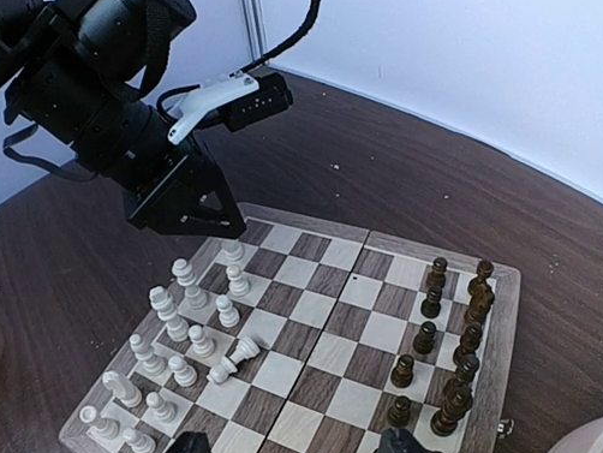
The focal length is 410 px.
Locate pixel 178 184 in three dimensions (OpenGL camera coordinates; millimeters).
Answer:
(-79, 27, -254)

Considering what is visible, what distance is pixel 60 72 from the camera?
204 millimetres

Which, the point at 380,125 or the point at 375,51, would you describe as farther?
the point at 375,51

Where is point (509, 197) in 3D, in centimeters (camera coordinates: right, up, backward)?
(24.0, 3.4, -42.7)

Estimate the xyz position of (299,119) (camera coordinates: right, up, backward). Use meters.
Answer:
(-0.002, 0.160, -0.596)

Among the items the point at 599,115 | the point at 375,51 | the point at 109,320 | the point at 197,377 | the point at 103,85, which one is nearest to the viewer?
the point at 103,85

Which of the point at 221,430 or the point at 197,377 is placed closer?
the point at 221,430

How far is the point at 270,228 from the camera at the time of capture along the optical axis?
0.39 metres

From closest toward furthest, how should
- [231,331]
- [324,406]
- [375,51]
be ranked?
[324,406] < [231,331] < [375,51]

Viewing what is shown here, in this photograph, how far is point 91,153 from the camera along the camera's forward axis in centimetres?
24.0

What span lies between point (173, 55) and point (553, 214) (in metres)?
0.67

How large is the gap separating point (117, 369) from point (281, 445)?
146 millimetres

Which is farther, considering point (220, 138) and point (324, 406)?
point (220, 138)

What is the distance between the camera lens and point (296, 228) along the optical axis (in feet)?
1.26

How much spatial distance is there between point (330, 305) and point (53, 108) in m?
0.24

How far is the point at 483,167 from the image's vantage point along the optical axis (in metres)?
0.47

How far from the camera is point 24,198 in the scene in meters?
0.53

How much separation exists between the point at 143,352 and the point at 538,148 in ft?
1.69

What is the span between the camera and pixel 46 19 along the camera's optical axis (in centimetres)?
17.8

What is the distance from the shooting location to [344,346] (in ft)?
0.94

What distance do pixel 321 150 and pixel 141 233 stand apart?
0.25 metres

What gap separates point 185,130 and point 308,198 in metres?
0.21

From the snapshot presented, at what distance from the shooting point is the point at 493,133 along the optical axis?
520 millimetres
